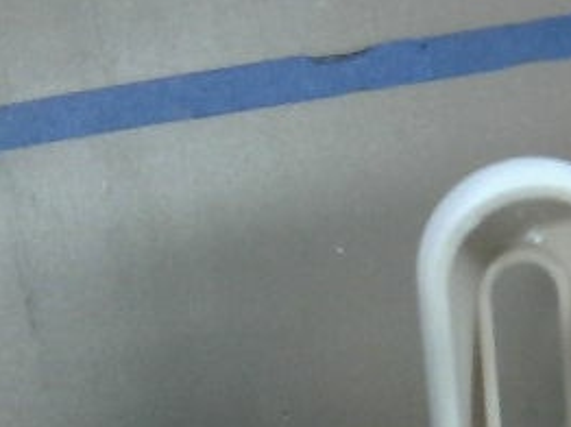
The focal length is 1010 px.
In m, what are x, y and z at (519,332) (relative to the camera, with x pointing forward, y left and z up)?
(0.223, -0.053, -0.027)

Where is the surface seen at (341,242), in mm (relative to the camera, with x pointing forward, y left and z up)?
(231, -13, -7)

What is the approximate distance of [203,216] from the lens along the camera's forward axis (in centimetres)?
23.6

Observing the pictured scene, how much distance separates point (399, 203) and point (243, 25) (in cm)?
5.4

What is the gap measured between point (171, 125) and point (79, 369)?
59 mm

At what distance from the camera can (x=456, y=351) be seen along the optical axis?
183mm

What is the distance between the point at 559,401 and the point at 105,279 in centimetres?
10.6

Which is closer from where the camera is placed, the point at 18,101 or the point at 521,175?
the point at 521,175

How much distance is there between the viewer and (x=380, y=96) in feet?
0.76

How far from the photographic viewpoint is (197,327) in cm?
23.4

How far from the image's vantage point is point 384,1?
23.3cm

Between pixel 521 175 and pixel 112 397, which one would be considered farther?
pixel 112 397

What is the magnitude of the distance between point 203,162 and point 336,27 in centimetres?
4.3

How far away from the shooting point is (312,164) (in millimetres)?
233

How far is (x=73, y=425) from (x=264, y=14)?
10.3 cm

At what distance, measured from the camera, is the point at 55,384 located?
23.8 cm

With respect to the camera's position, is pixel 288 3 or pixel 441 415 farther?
pixel 288 3

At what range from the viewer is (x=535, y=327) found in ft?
0.73

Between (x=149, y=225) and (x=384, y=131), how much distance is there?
5.7 centimetres

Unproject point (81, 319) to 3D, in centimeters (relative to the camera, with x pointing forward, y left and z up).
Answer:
(23.8, 4.5, -2.4)

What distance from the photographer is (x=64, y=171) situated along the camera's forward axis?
24.1cm
